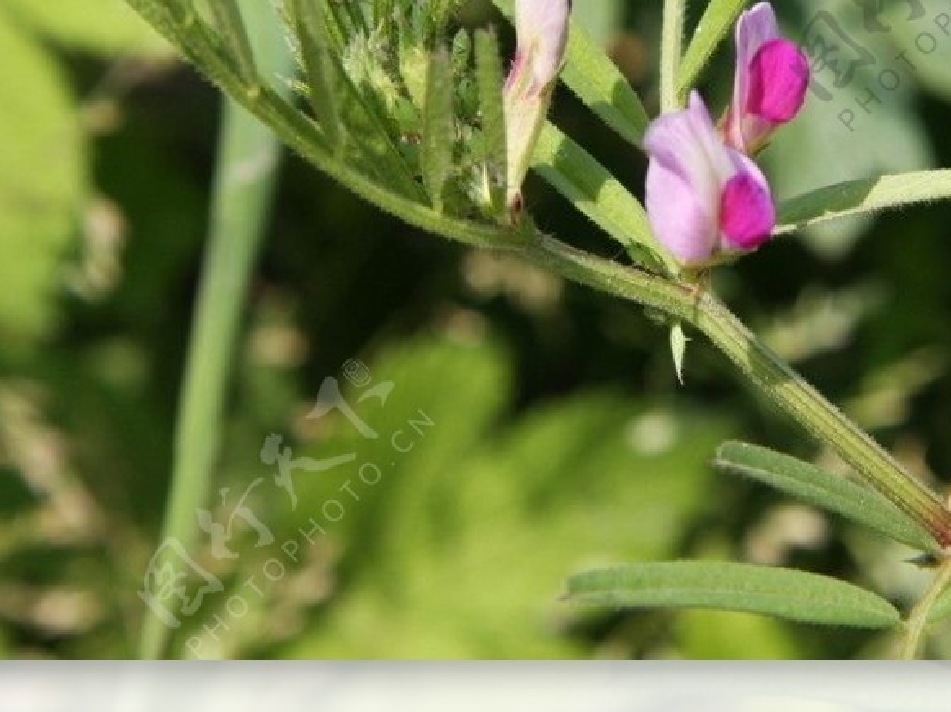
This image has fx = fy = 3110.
How far is the wild pea plant near (701, 155) from the green leaflet near (734, 593), in centimetres? Answer in JSON.
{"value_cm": 3.5}
Estimate the actual length of the green leaflet near (734, 593). Report lengths in centimetres. Answer in JSON.
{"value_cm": 2.3}
Estimate how far from the lens the wild pea plant near (701, 155) is. Report lengths in centimetres. Answer in JSON.
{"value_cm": 20.4}
